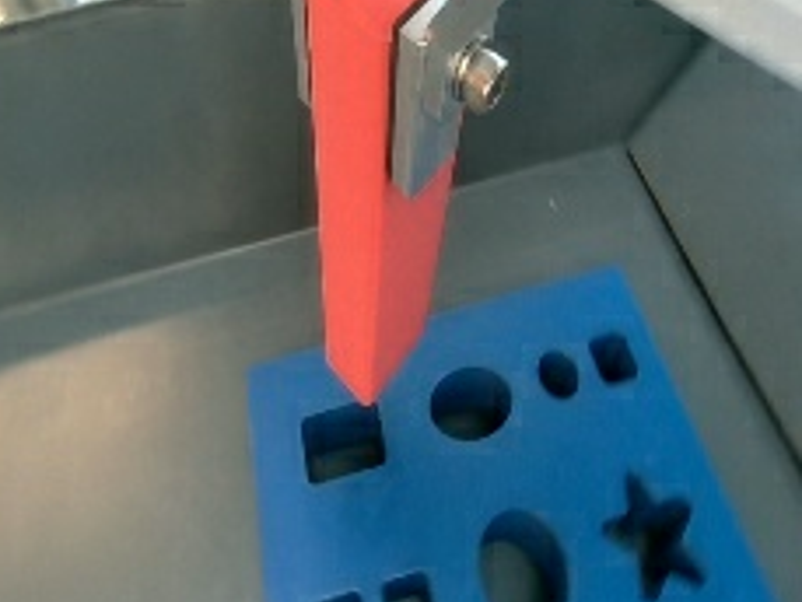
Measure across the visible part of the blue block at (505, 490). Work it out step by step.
Actual size ≈ 22.6 cm
Opposite edges: (262, 512), (712, 473)
Apparent size = √((712 - 262)² + (512 - 473)²) = 452 px
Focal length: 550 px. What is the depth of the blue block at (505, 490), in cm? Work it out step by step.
Depth = focal length · actual size / apparent size = 550 · 22.6 / 452 = 27.5 cm
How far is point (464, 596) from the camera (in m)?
0.252
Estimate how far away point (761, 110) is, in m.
0.349
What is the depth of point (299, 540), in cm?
26.7
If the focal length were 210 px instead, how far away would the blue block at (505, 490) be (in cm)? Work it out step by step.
Depth = focal length · actual size / apparent size = 210 · 22.6 / 452 = 10.5 cm
